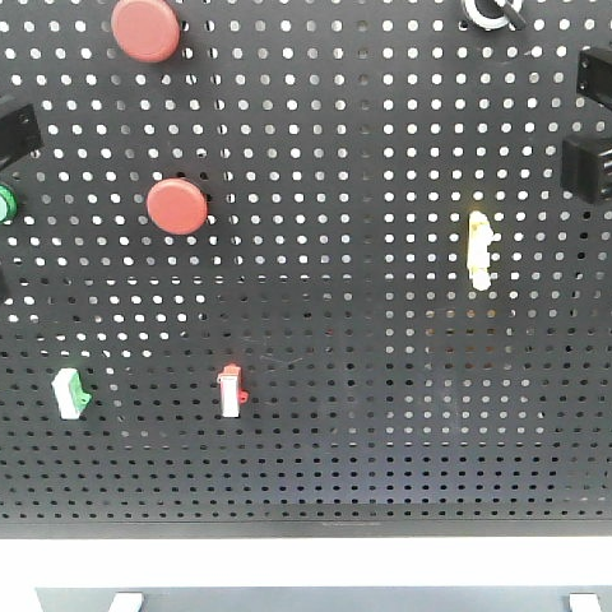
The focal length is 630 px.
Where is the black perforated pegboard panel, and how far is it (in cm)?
(277, 269), 46.4 cm
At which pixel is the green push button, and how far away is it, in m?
(3, 208), 0.427 m
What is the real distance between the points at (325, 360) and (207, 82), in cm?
22.1
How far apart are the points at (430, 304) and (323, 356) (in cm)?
9.6
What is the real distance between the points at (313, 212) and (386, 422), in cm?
19.1
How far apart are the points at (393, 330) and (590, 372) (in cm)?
16.4
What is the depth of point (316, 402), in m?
0.519
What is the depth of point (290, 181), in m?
0.434
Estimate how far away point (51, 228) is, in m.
0.447
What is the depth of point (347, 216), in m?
0.448
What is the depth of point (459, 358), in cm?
50.0
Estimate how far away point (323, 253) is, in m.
0.461
